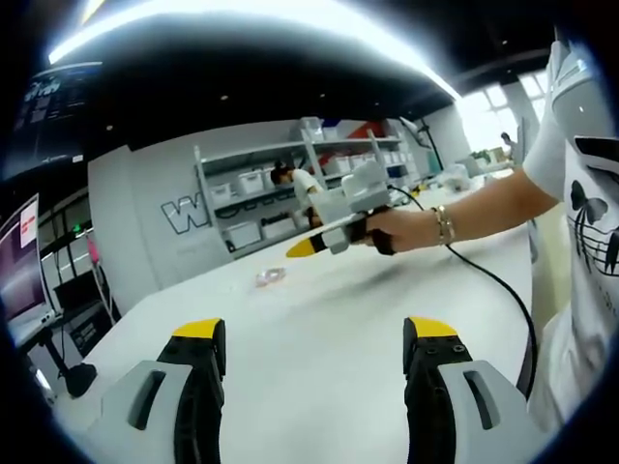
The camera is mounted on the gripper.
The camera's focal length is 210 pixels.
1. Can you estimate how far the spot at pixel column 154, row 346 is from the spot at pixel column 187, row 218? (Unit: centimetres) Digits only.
304.0
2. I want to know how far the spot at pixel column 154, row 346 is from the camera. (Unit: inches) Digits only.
10.0
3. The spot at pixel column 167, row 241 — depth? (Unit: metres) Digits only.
2.553
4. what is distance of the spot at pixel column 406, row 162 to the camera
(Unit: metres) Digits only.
4.573
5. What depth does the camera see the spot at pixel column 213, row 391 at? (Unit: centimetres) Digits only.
5.5
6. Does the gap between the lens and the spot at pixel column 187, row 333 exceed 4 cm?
Yes
